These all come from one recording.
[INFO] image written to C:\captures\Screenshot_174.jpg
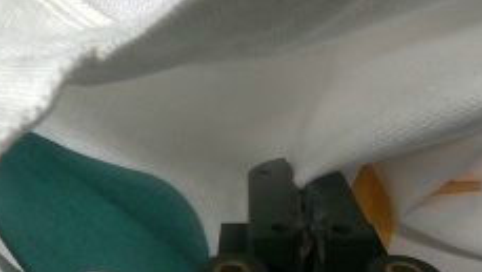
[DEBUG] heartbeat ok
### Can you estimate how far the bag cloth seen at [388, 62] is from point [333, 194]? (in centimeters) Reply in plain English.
3.4 cm

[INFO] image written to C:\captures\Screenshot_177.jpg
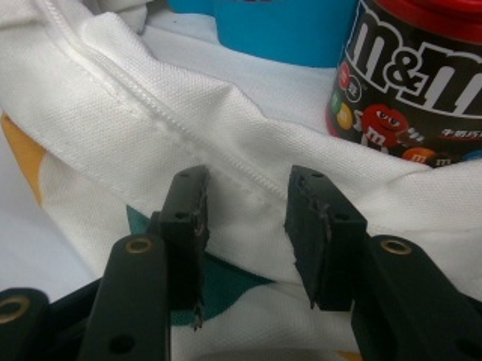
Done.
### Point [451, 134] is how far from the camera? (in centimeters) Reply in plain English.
The camera is 10.1 cm from point [451, 134].

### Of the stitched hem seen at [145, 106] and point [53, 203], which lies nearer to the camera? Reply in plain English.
The closer one is the stitched hem seen at [145, 106].

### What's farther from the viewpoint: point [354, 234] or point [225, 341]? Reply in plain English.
Probably point [225, 341].

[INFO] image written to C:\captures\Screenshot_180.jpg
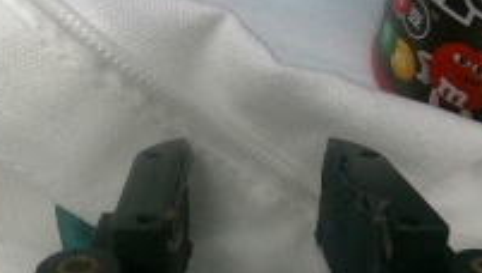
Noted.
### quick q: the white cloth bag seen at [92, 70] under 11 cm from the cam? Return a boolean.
true

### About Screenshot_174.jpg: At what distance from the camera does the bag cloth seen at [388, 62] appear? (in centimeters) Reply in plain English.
About 10.4 cm.

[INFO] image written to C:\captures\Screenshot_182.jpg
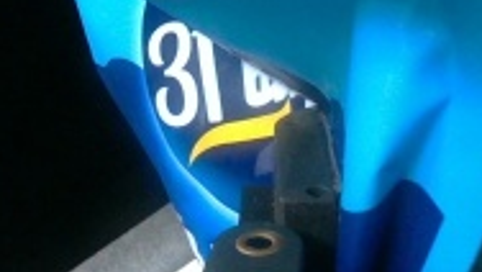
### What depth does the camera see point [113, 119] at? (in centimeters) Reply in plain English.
It's 125.9 cm away.

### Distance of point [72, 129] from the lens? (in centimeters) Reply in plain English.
The depth is 123.0 cm.

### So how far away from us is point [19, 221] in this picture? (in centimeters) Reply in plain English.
Maybe 128.5 cm.

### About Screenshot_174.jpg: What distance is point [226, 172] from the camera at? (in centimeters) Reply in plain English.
The camera is 14.5 cm from point [226, 172].

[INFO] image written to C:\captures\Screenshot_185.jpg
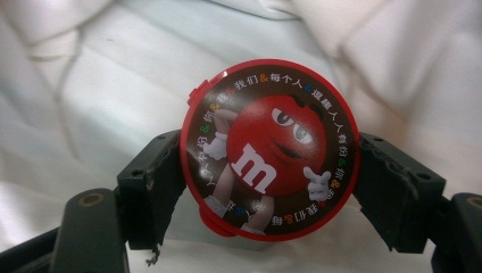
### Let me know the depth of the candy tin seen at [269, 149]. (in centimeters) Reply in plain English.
Its depth is about 8.8 cm.

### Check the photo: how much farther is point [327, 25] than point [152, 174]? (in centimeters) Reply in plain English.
Depth difference is 5.6 cm.

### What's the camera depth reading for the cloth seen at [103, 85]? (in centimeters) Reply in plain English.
15.7 cm from the camera.

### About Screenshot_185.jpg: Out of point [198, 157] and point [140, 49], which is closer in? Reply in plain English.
Point [198, 157], by the look of it.

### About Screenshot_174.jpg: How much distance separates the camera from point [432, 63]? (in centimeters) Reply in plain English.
Point [432, 63] sits about 9.7 cm away.

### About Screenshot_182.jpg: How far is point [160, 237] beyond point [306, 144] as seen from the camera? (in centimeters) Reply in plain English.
136.9 cm.

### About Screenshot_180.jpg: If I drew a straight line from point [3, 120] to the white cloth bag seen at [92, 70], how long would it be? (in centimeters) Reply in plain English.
1.8 cm

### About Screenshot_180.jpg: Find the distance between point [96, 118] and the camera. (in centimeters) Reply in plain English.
8.8 cm or so.

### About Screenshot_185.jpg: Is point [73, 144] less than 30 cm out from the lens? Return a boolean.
true

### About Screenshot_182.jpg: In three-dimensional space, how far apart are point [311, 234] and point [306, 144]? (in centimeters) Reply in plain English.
My estimate is 2.2 cm.

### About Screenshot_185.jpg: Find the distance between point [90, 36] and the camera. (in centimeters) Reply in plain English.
Maybe 16.0 cm.

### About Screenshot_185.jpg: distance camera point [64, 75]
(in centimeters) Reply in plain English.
It's about 15.4 cm away.

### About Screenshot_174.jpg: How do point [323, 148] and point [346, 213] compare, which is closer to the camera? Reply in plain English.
Point [346, 213] is nearer the lens.

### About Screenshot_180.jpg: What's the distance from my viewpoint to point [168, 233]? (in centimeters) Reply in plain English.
Somewhere near 6.7 cm.

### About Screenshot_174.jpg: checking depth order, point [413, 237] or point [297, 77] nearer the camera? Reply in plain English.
Point [297, 77], by the look of it.

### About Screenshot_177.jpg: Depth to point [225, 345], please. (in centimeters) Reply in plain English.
About 9.7 cm.

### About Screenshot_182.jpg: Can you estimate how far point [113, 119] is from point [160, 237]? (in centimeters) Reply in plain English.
About 37.3 cm, straight-line.

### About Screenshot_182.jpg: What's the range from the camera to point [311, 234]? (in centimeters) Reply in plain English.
About 8.2 cm.

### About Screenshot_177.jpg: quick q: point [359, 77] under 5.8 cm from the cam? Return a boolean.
false

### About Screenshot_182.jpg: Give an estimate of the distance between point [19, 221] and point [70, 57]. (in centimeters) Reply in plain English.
Best guess: 40.8 cm.

